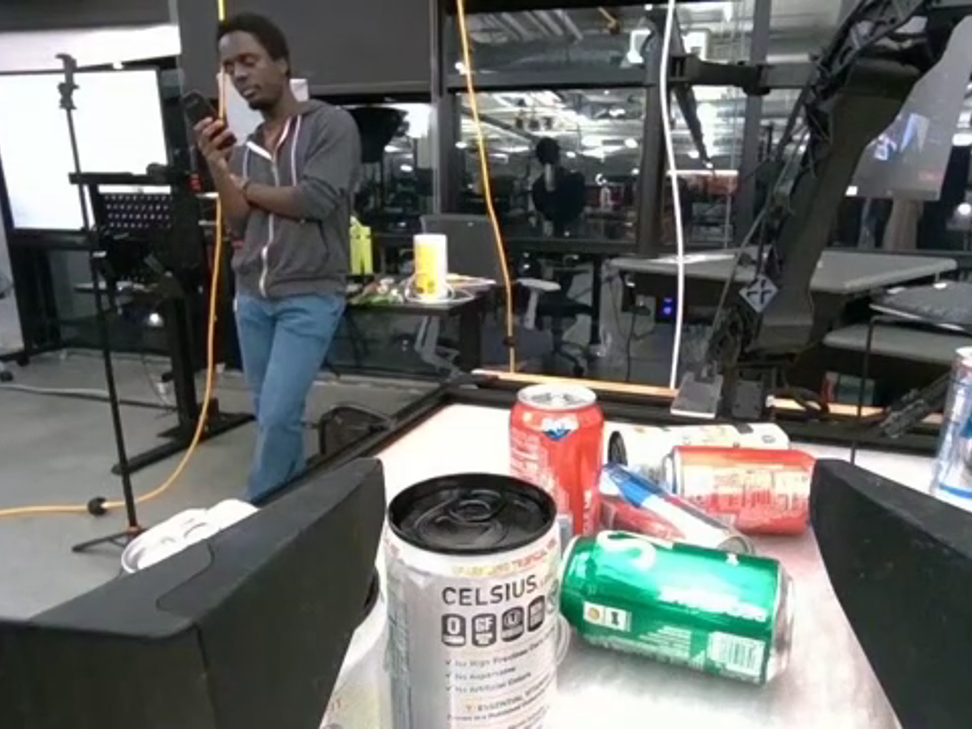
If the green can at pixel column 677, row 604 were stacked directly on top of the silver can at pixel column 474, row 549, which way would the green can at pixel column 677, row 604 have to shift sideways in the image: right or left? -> left
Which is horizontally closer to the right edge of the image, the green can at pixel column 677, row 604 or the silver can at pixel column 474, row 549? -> the green can
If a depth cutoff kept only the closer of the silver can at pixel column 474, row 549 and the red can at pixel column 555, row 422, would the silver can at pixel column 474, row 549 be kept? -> yes
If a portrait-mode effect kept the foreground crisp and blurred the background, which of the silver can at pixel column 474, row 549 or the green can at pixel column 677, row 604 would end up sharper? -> the silver can
